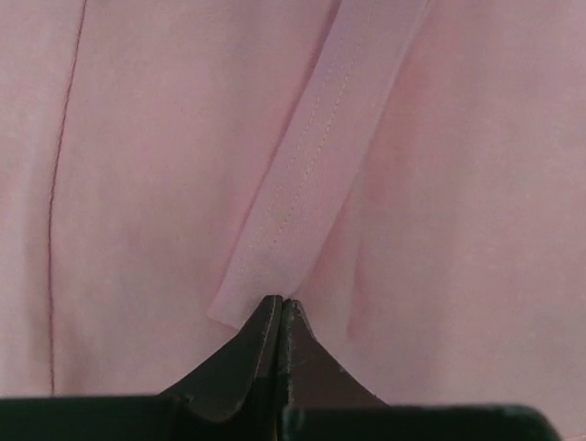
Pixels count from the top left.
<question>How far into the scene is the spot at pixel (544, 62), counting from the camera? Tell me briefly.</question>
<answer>The range from the camera to the spot at pixel (544, 62) is 158 millimeters.</answer>
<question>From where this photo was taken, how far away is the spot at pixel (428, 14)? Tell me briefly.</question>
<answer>From the lens, the spot at pixel (428, 14) is about 157 millimeters away.</answer>
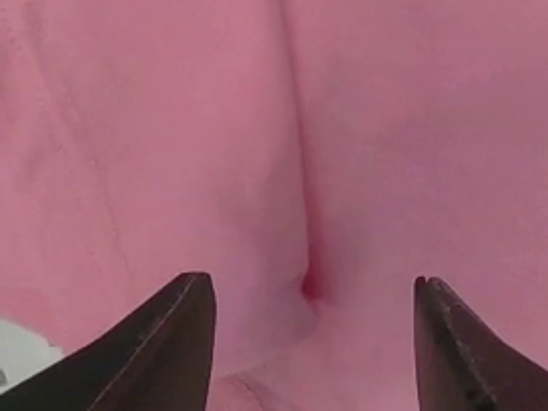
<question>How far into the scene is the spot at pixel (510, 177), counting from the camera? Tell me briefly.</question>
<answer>The range from the camera to the spot at pixel (510, 177) is 191 millimeters.</answer>
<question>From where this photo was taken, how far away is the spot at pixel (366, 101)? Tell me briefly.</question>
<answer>From the lens, the spot at pixel (366, 101) is about 190 millimeters away.</answer>
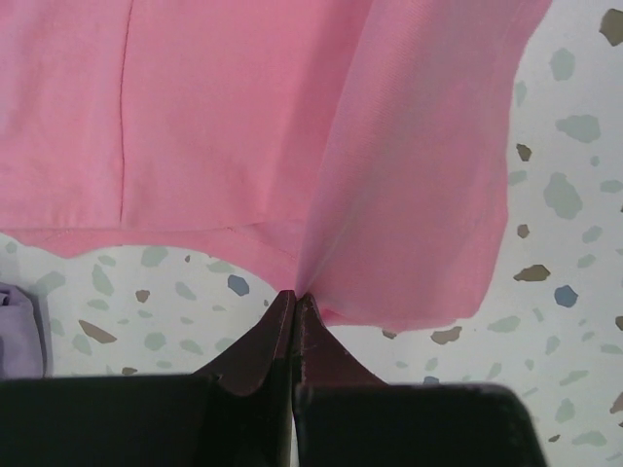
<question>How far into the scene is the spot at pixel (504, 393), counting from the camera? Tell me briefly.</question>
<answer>The range from the camera to the spot at pixel (504, 393) is 33 millimeters.</answer>
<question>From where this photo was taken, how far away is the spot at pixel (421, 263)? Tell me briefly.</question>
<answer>From the lens, the spot at pixel (421, 263) is about 215 millimeters away.</answer>
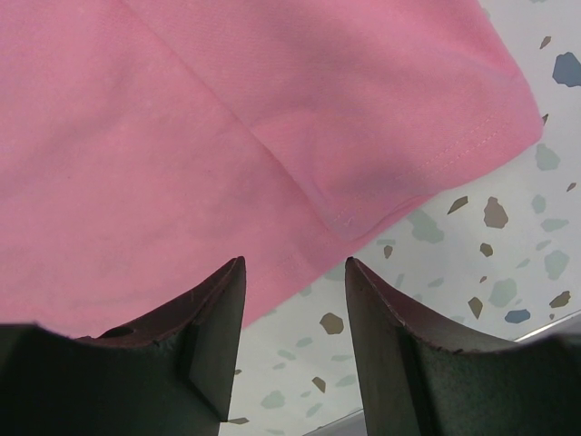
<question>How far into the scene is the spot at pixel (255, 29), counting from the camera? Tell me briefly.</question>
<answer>The range from the camera to the spot at pixel (255, 29) is 147 millimeters.</answer>
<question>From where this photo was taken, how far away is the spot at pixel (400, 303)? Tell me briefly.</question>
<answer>From the lens, the spot at pixel (400, 303) is about 95 millimeters away.</answer>
